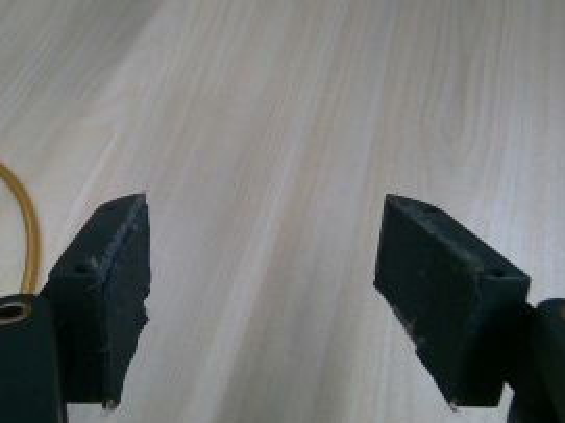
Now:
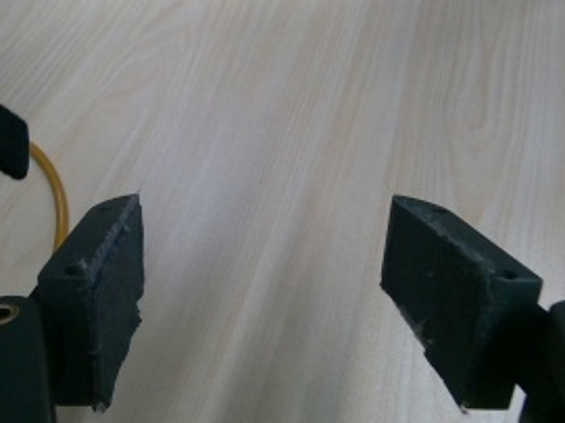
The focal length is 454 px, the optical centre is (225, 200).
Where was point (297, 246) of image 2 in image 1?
[271, 269]
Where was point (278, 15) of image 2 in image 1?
[253, 24]
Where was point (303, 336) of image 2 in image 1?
[277, 363]
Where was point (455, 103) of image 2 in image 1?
[433, 113]
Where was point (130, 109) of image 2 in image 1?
[102, 127]
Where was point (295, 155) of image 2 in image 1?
[269, 172]
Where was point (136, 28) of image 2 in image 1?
[109, 40]
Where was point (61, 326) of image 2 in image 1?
on the gripper
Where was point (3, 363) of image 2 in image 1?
on the gripper
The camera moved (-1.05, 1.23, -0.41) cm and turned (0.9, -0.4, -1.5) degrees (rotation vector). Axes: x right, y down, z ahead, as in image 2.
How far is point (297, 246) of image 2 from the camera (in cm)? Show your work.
Match in image 1: (271, 269)
Lens distortion: small
With the camera's turn undone = (271, 269) rotated by (-0.9, 0.4, 1.5) degrees = (272, 278)
Disparity in y = 278 - 246 = 32 px
Pixels from centre = 278 - 200 = 78 px
Depth = (focal length * move down - pixels from centre * move ahead) / disparity = (454 * 1.23 - 78 * (-0.41)) / 32 = (558.42 - (-31.98)) / 32 = 590.4 / 32 = 18.4 cm
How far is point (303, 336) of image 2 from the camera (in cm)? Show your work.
Match in image 1: (277, 363)
Lens distortion: small
With the camera's turn undone = (277, 363) rotated by (-0.9, 0.4, 1.5) degrees = (276, 373)
Disparity in y = 373 - 336 = 37 px
Pixels from centre = 373 - 200 = 173 px
Depth = (focal length * move down - pixels from centre * move ahead) / disparity = (454 * 1.23 - 173 * (-0.41)) / 37 = (558.42 - (-70.93)) / 37 = 629.35 / 37 = 17.0 cm
